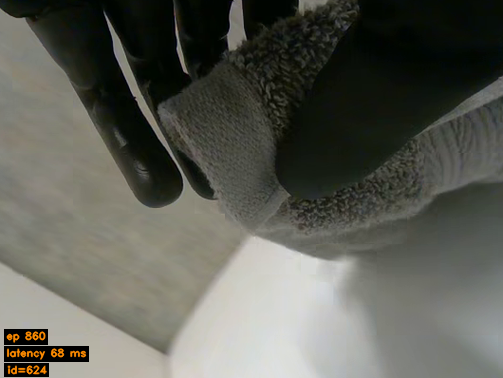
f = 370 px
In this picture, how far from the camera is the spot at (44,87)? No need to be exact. Approximately 594 mm.
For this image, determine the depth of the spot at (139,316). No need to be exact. Approximately 668 mm.
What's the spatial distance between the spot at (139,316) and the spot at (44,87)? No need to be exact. Approximately 418 mm.
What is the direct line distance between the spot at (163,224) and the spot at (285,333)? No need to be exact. Approximately 340 mm.
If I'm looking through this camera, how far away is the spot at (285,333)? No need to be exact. Approximately 400 mm.
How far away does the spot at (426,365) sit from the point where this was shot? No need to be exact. Approximately 242 mm.
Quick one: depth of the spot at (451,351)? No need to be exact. Approximately 235 mm.
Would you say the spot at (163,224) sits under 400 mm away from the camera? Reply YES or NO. NO.
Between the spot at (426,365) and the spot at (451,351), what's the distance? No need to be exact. Approximately 20 mm.
